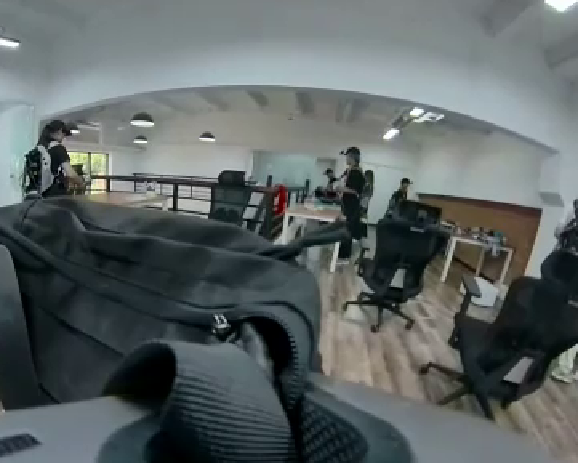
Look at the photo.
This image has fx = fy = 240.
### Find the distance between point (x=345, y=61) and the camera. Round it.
Depth: 237 centimetres.

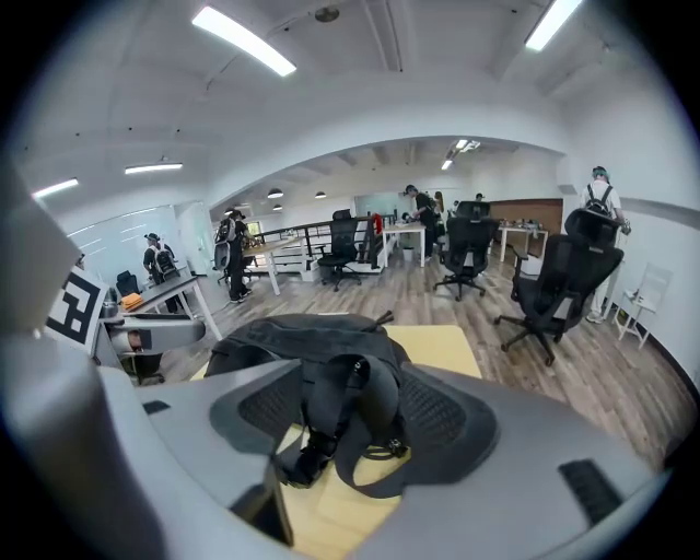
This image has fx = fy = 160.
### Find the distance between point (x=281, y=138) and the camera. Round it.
Depth: 244 centimetres.

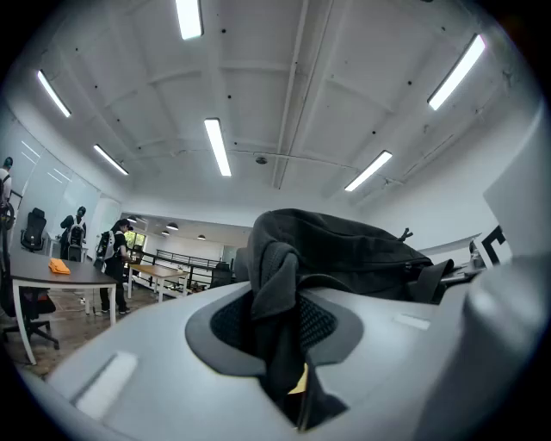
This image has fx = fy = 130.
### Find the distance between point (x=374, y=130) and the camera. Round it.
Depth: 178 centimetres.

